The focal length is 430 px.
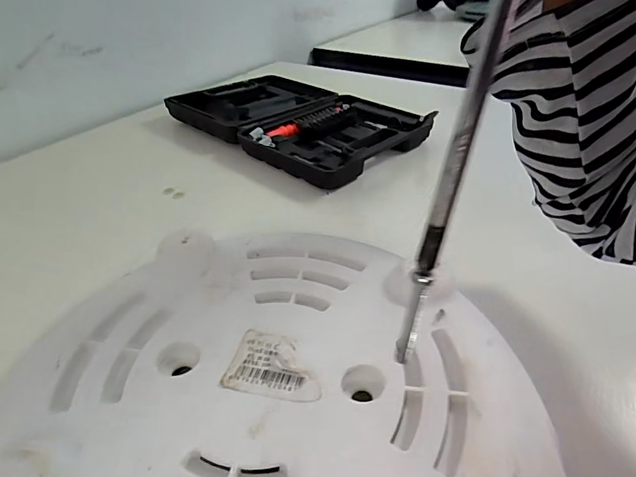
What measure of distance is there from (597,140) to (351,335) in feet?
0.595

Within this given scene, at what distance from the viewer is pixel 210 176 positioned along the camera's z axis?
0.525 meters

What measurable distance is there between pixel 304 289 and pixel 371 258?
36 millimetres

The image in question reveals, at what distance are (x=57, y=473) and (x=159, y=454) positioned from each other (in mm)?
24

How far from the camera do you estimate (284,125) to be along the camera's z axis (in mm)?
592

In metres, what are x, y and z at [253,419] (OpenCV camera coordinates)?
(-0.019, 0.055, 0.132)

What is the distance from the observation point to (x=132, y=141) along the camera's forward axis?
0.587 metres

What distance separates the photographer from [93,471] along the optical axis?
11.7 cm

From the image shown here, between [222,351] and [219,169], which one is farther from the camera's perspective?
[219,169]

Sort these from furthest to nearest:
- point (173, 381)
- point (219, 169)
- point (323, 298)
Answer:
point (219, 169) > point (323, 298) > point (173, 381)

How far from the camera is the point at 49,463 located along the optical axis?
0.115m

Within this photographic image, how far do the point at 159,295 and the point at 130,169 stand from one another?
41.1 centimetres

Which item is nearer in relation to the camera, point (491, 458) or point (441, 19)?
point (491, 458)

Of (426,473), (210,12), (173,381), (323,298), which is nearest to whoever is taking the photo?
(426,473)

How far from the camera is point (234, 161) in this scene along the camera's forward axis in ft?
1.819

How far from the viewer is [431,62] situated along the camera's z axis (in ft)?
3.171

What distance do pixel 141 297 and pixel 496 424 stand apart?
0.448ft

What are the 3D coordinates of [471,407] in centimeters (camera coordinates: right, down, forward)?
(4.8, 5.3, 13.2)

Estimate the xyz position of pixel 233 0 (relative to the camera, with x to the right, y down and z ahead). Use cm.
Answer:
(-19.6, -55.6, 102.5)

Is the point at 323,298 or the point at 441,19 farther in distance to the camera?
the point at 441,19

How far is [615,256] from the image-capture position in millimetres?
255

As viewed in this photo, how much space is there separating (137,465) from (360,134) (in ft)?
1.629

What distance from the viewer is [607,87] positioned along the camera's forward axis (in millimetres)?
209
